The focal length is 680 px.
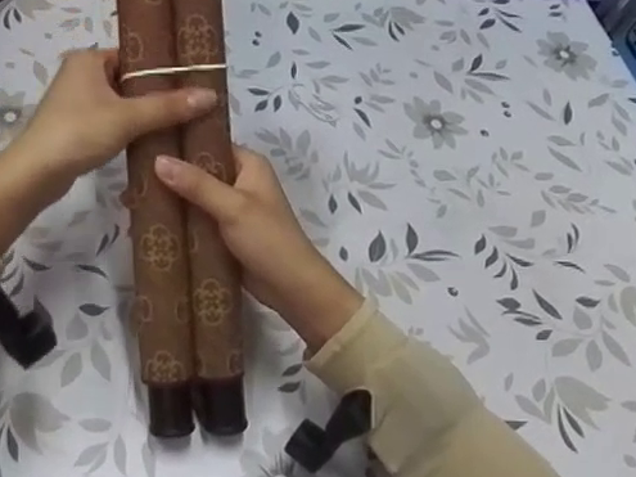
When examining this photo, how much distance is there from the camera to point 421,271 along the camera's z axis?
0.630 m

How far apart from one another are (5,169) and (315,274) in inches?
7.93

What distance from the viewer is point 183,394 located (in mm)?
457

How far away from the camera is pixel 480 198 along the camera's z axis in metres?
0.703

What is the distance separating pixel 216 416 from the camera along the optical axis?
18.45 inches

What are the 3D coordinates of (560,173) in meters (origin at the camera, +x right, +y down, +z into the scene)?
(0.225, -0.063, 0.758)

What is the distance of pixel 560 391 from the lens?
0.607m

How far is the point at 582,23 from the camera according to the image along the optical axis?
36.45 inches

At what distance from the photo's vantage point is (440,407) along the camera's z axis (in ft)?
1.448

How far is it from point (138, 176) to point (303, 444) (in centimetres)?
20.7

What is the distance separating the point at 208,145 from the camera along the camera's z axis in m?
0.440

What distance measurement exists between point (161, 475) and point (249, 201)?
0.642ft

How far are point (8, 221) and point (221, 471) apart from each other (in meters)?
0.233

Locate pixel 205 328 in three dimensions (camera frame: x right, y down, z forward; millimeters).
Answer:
(-73, 60, 449)

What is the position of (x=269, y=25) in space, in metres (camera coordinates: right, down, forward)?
(-0.053, -0.232, 0.757)

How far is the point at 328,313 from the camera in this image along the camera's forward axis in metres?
0.445
